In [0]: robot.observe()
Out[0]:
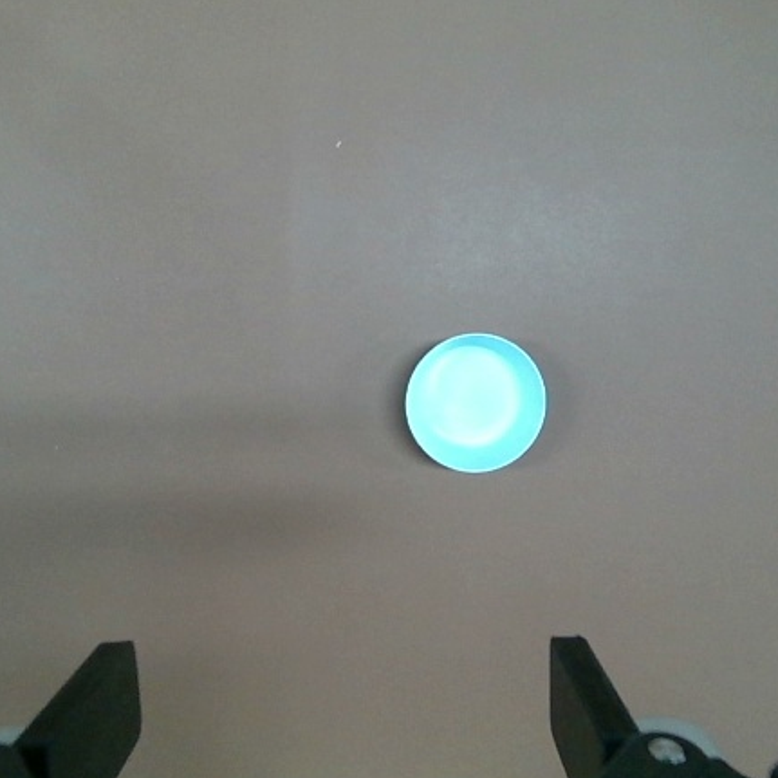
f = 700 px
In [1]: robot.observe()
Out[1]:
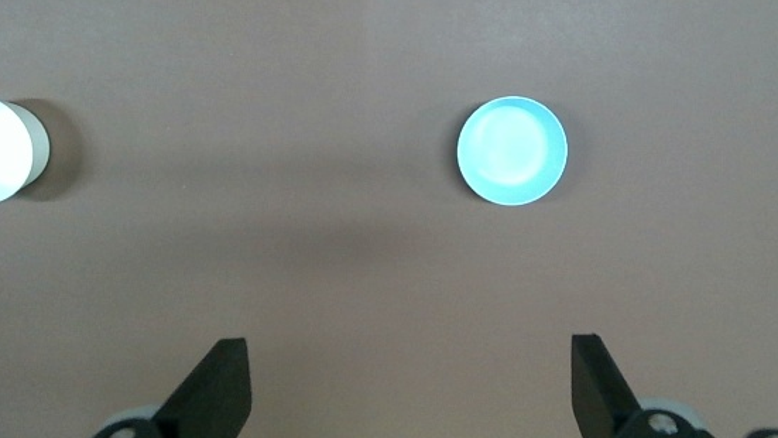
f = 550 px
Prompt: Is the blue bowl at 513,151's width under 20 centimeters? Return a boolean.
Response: true

